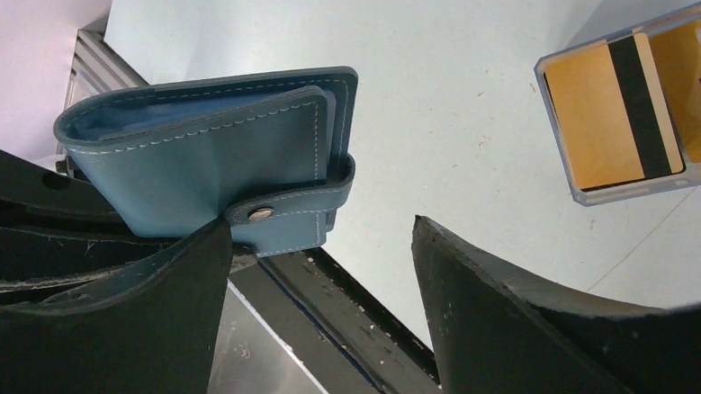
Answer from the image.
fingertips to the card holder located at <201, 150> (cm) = 6.0
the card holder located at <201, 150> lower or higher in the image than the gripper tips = higher
